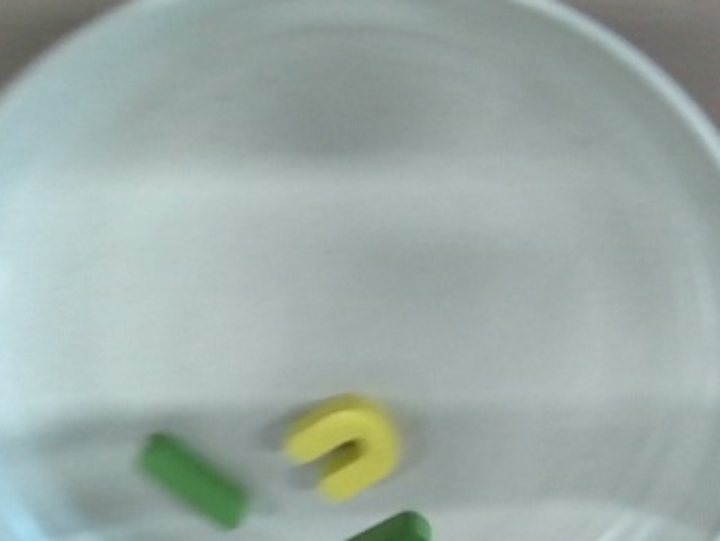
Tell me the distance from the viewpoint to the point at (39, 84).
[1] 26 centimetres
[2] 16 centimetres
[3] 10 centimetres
2

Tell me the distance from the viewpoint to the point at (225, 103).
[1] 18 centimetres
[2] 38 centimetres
1

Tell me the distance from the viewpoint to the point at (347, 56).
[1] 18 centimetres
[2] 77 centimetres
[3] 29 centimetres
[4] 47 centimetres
1

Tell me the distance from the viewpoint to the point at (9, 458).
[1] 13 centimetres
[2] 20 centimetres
2

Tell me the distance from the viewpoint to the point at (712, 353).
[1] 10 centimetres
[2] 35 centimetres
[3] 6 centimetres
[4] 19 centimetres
4

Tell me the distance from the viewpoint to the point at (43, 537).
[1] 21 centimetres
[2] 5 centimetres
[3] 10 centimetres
1

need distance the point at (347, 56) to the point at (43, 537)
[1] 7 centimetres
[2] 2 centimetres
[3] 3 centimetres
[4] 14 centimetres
4

